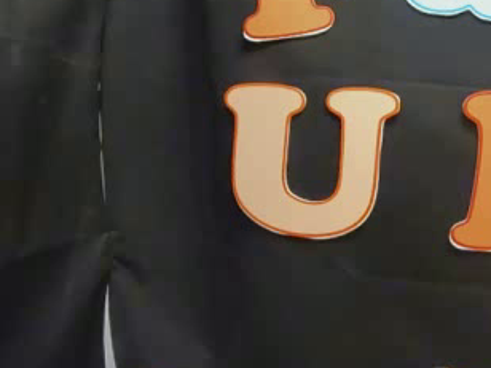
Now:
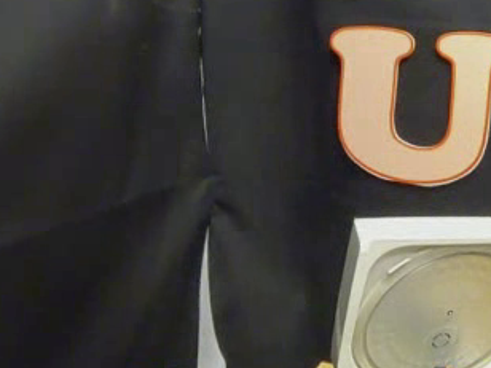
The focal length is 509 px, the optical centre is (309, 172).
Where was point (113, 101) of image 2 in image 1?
[12, 153]
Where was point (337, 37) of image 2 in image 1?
[231, 94]
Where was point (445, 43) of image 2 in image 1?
[335, 99]
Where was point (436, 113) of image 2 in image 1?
[326, 168]
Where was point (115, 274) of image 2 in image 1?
[16, 326]
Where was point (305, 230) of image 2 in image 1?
[203, 282]
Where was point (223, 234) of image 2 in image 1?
[123, 288]
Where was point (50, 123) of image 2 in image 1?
out of view
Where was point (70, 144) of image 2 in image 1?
out of view
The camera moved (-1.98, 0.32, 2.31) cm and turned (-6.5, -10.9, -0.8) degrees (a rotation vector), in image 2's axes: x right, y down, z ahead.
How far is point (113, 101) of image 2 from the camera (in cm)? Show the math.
Same point in image 1: (12, 153)
Lens distortion: too large to triangulate
Depth by eye ≈ 80.9 cm
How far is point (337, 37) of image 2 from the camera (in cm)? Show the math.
Same point in image 1: (231, 94)
Lens distortion: too large to triangulate
Depth by eye ≈ 98.2 cm
